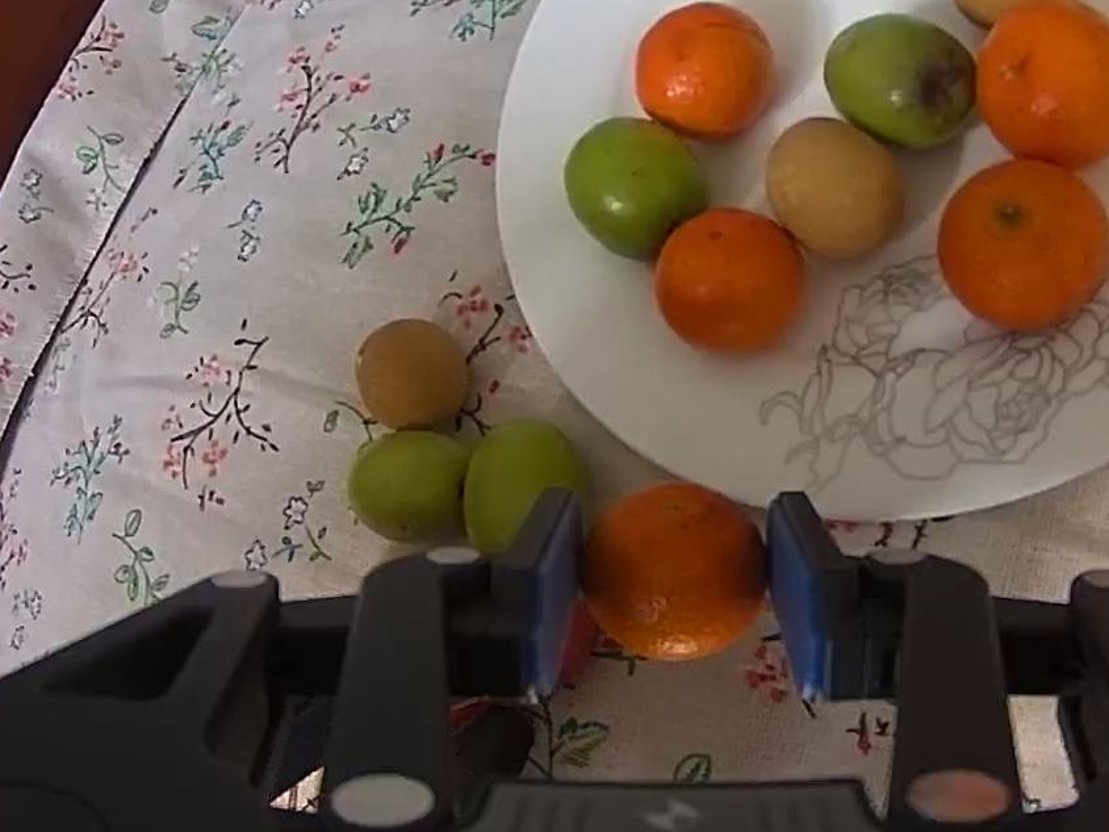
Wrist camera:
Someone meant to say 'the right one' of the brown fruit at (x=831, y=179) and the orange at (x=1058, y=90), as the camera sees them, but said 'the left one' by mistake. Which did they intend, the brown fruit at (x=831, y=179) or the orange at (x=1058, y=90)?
the orange

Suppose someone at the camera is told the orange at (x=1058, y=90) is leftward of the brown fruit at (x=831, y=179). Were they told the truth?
no

